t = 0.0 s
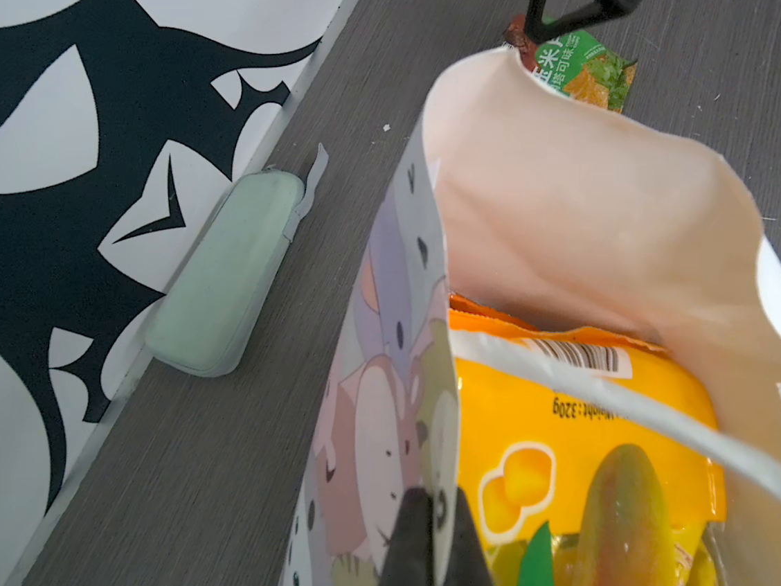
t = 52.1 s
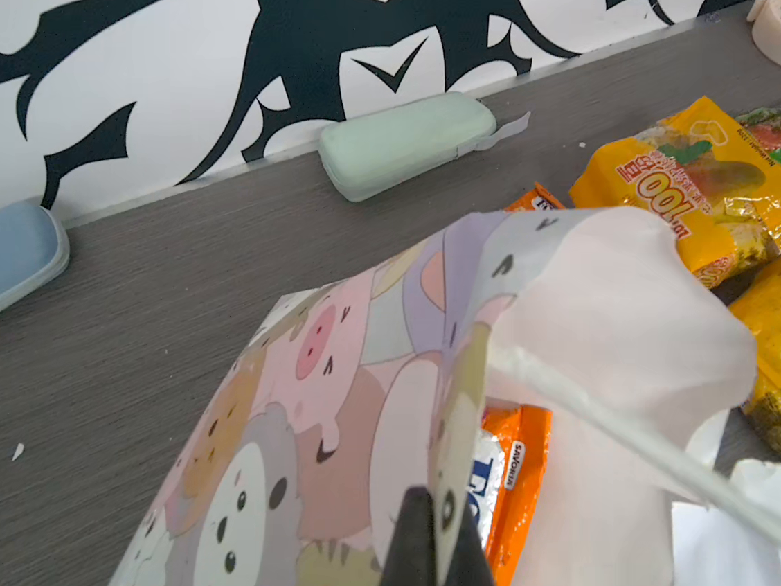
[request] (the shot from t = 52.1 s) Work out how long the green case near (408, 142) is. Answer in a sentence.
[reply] The length of the green case near (408, 142) is about 6.8 inches.
